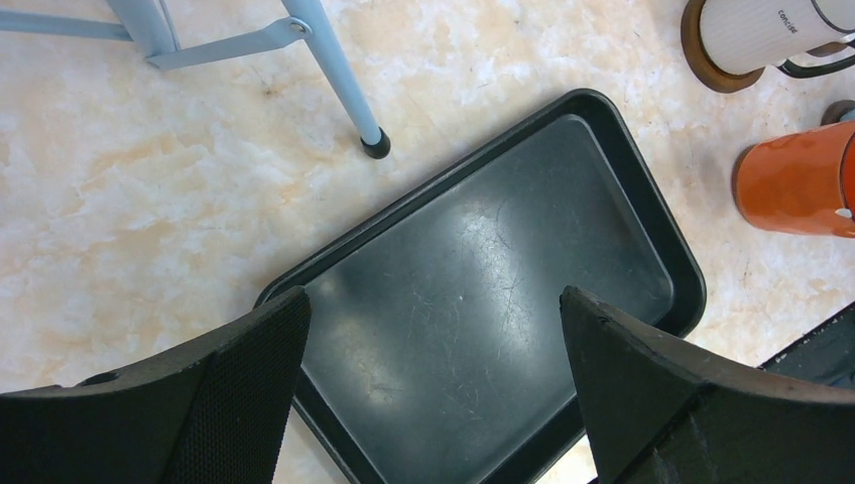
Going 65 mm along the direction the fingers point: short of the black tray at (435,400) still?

no

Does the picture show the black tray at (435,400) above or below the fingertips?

below

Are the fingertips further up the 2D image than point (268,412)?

yes

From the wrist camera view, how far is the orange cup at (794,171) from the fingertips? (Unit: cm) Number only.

37.9

